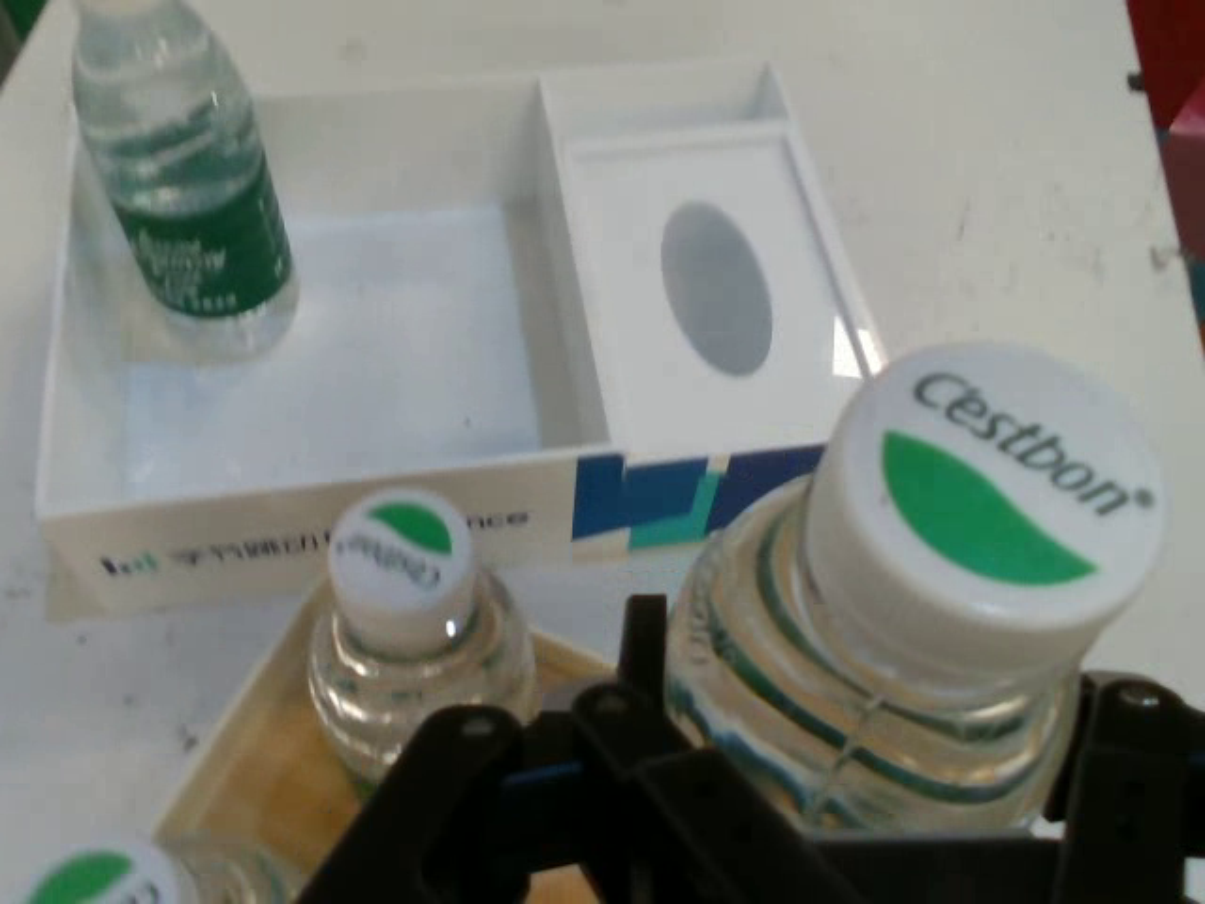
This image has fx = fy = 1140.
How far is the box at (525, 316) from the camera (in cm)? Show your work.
Physical size ≈ 29.6 cm
Endpoints: (47, 374), (851, 277)
Apparent size = sqrt((851 - 47)^2 + (374 - 277)^2) = 810 px
Distance = focal length * physical size / apparent size = 1140 * 29.6 / 810 = 41.7 cm
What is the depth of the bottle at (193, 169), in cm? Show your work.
Physical size ≈ 5.6 cm
Endpoints: (108, 192), (263, 151)
Apparent size = sqrt((263 - 108)^2 + (192 - 151)^2) = 160 px
Distance = focal length * physical size / apparent size = 1140 * 5.6 / 160 = 39.9 cm
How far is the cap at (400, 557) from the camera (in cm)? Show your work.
Physical size ≈ 3.7 cm
Endpoints: (389, 490), (416, 653)
Apparent size = sqrt((416 - 389)^2 + (653 - 490)^2) = 165 px
Distance = focal length * physical size / apparent size = 1140 * 3.7 / 165 = 25.6 cm
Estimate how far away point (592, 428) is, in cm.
44.5
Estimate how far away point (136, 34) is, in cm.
36.6
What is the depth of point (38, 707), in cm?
42.1
